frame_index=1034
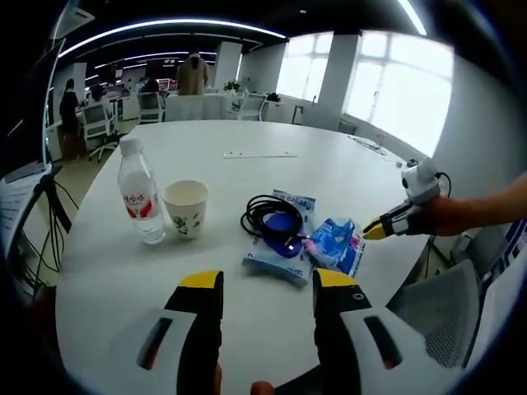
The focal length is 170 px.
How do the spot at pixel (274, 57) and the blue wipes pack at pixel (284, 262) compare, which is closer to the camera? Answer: The blue wipes pack at pixel (284, 262).
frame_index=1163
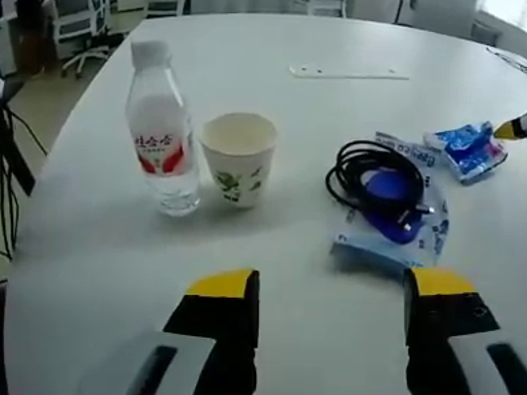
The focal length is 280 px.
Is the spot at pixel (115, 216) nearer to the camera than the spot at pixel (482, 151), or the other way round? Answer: The spot at pixel (115, 216).
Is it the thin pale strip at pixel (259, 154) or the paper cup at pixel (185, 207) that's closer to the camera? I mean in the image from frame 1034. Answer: The paper cup.
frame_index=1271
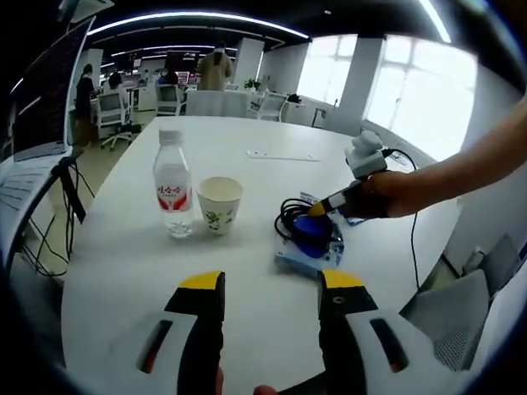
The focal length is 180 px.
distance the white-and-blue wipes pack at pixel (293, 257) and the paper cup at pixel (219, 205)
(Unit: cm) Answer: 13.6 cm.
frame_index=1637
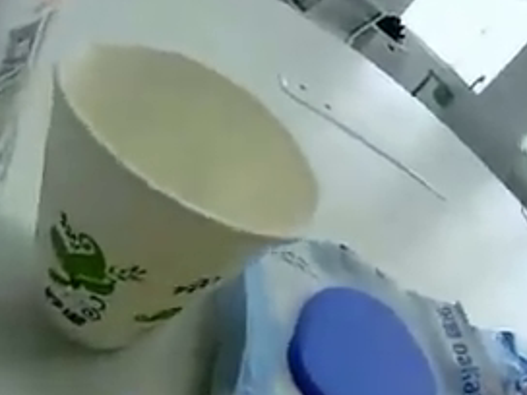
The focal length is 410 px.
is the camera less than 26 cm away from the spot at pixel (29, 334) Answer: Yep.
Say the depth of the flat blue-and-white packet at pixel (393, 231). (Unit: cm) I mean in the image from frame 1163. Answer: 26.0 cm.
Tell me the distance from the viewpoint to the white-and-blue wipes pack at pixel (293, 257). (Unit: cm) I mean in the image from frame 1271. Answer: 26.0 cm.
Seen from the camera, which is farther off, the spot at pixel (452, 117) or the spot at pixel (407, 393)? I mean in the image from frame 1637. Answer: The spot at pixel (452, 117).
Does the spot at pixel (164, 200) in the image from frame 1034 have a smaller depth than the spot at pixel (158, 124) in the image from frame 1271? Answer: Yep.
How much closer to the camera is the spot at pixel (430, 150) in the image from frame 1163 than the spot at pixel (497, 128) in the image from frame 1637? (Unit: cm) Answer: 243.8 cm.
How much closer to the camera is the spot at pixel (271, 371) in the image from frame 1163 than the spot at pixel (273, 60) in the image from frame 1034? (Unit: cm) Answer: 382.3 cm.
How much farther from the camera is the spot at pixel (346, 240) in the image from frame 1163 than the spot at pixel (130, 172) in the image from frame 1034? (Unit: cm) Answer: 8.8 cm.
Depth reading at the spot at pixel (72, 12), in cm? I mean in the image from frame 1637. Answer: 27.6 cm.
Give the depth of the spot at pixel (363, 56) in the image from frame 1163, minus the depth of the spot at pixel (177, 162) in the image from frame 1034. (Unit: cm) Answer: 16.6 cm.
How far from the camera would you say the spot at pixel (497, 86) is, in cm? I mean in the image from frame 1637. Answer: 286.5 cm.
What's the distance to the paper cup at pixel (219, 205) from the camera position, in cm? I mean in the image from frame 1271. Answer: 24.9 cm.
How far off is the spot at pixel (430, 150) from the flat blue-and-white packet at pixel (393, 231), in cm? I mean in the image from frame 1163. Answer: 15.4 cm.
